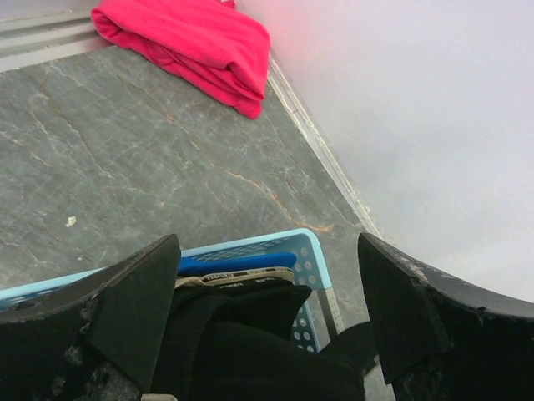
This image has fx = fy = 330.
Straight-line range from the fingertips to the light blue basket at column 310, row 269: 20 cm.
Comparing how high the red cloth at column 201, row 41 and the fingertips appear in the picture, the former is higher.
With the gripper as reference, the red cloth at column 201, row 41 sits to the left.
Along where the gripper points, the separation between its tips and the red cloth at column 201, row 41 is 30 cm.
